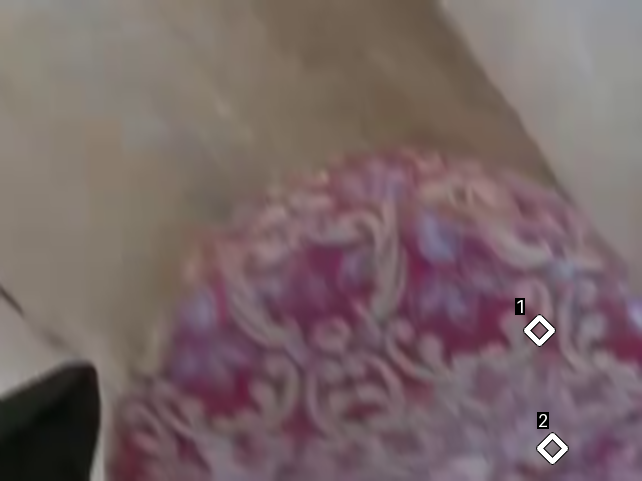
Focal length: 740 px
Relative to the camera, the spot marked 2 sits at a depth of 8 cm.
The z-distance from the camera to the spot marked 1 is 7 cm.
